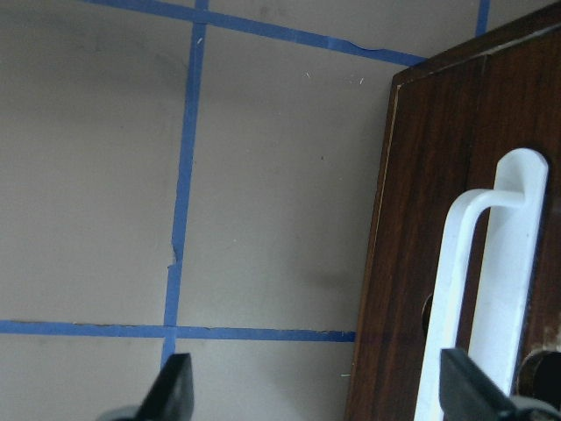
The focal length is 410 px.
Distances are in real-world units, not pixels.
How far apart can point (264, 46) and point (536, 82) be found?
0.642 ft

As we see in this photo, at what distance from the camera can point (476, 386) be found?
0.389 ft

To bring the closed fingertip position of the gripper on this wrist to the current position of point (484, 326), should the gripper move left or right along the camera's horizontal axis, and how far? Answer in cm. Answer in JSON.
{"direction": "right", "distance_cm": 8.7}

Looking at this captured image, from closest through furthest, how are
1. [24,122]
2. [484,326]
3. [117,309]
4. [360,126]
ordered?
1. [484,326]
2. [24,122]
3. [117,309]
4. [360,126]

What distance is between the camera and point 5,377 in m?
0.301

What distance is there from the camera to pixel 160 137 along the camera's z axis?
30.8cm

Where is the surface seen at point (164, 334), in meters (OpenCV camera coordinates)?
(-0.097, 0.102, 0.324)

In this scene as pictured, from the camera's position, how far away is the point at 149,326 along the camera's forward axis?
0.321 metres

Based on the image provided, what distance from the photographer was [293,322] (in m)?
0.349

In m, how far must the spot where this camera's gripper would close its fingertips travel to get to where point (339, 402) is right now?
0.242

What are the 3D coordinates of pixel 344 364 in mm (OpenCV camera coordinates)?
(53, 141, 365)

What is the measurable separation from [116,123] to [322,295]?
21.6 cm

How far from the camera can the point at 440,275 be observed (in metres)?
0.192

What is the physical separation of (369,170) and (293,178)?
68 millimetres

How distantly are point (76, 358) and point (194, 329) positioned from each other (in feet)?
0.296

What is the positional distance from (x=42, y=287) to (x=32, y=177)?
0.267 feet

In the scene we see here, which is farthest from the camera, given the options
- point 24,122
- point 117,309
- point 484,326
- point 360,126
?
point 360,126

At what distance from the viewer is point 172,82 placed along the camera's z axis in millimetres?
305

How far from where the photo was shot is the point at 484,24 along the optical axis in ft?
1.176

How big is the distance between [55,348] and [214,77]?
24.0 centimetres

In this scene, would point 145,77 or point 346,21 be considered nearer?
point 145,77

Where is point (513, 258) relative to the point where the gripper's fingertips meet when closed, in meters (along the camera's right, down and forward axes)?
(0.095, -0.037, 0.029)

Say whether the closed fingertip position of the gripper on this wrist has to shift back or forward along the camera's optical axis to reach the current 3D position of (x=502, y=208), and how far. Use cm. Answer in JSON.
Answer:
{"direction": "forward", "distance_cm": 3.7}

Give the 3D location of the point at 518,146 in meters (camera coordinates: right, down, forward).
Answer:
(0.116, -0.031, 0.202)

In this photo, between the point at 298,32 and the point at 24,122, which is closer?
the point at 24,122

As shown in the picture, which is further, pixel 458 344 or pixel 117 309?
pixel 117 309

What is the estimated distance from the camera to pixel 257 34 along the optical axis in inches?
12.41
